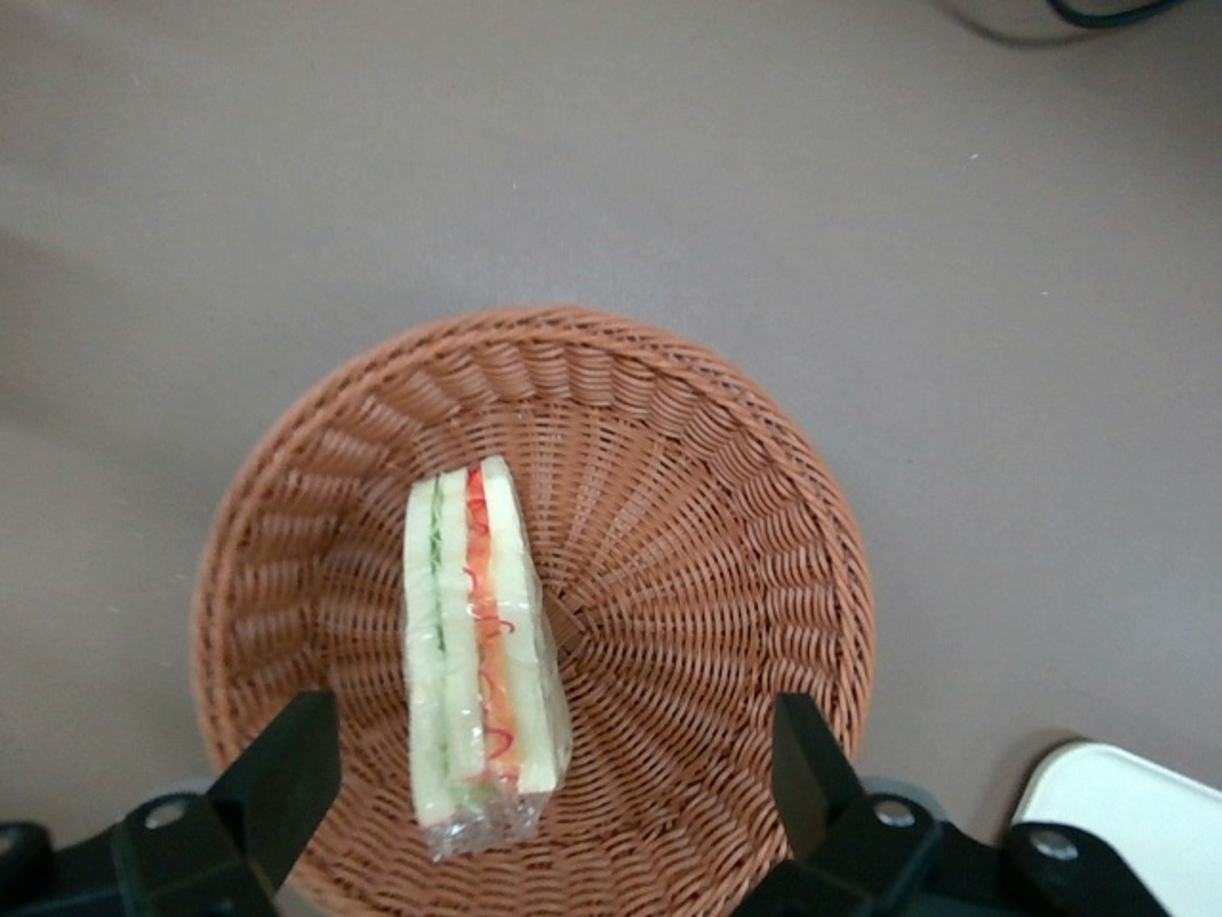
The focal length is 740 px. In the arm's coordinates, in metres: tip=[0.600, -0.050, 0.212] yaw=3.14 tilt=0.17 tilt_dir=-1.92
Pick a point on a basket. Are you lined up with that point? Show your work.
Basket: pixel (697, 545)
Where the gripper would land: (566, 573)
Error right in the picture ~ 0.064 m
Error up in the picture ~ 0.013 m
Picture right, in the arm's axes = (cos(yaw), sin(yaw)) = (cos(3.14), sin(3.14)) = (-1.000, 0.002)
Picture up, in the arm's axes = (-sin(yaw), cos(yaw)) = (-0.002, -1.000)
Move = error right * picture right + error up * picture up = 0.064 * (-1.000, 0.002) + 0.013 * (-0.002, -1.000) = (-0.064, -0.013) m
Target = tip + move = (0.600, -0.050) + (-0.064, -0.013) = (0.536, -0.063) m
Length of the move = sqrt((-0.064)**2 + (-0.013)**2) = 0.065 m
Lined up (within 0.02 m)? 0.065 >= 0.02, so no
